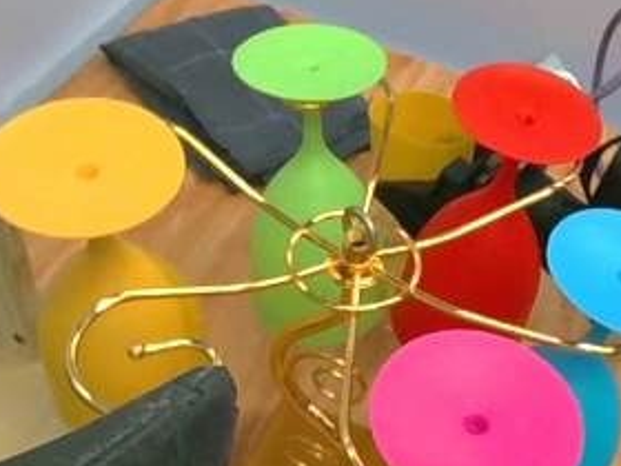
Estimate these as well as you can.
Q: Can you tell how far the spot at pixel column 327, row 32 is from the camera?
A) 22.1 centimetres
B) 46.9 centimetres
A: B
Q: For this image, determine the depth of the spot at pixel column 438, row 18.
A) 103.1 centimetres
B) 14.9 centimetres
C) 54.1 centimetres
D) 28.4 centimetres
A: A
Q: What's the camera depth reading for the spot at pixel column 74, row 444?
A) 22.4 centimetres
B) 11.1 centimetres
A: B
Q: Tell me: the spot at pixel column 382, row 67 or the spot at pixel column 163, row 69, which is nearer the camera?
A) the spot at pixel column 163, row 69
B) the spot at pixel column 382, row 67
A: B
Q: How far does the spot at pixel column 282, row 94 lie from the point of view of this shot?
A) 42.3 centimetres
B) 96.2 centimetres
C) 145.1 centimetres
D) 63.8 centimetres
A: A
